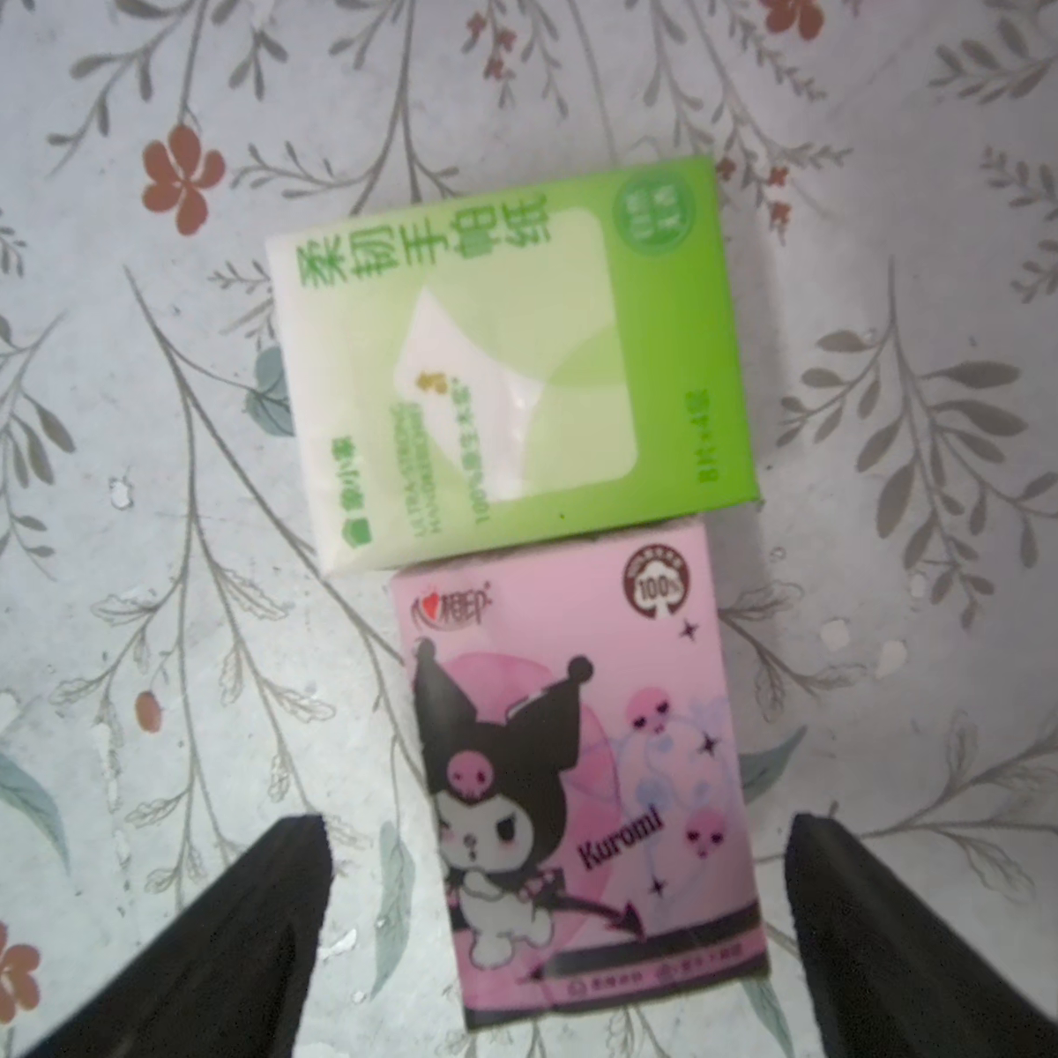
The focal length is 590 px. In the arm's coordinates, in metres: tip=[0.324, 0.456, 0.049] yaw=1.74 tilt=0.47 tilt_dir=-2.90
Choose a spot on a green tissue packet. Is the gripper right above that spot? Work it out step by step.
Green tissue packet: at (512, 350)
Spot straight below the gripper: (558, 857)
Gap right in the image ≈ -0.008 m
Gap up in the image ≈ 0.075 m
Image right, in the arm's axes = (cos(yaw), sin(yaw)) = (cos(1.74), sin(1.74)) = (-0.168, 0.986)
Image up, in the arm's axes = (-sin(yaw), cos(yaw)) = (-0.986, -0.168)
Move = gap right · image right + gap up · image up = -0.008 · (-0.168, 0.986) + 0.075 · (-0.986, -0.168) = (-0.073, -0.020) m
New position = tip + move = (0.324, 0.456) + (-0.073, -0.020) = (0.251, 0.436) m
Distance to move = √((-0.073)² + (-0.020)²) = 0.076 m
Lined up (within 0.02 m)? 0.076 ≥ 0.02, so no
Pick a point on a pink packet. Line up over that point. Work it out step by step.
Pink packet: at (565, 641)
Spot straight below the gripper: (558, 857)
Gap right in the image ≈ 0.000 m
Gap up in the image ≈ 0.032 m
Image right, in the arm's axes = (cos(yaw), sin(yaw)) = (cos(1.74), sin(1.74)) = (-0.168, 0.986)
Image up, in the arm's axes = (-sin(yaw), cos(yaw)) = (-0.986, -0.168)
Move = gap right · image right + gap up · image up = 0.000 · (-0.168, 0.986) + 0.032 · (-0.986, -0.168) = (-0.032, -0.005) m
New position = tip + move = (0.324, 0.456) + (-0.032, -0.005) = (0.292, 0.451) m
Distance to move = √((-0.032)² + (-0.005)²) = 0.032 m
Lined up already (within 0.02 m)? 0.032 ≥ 0.02, so no
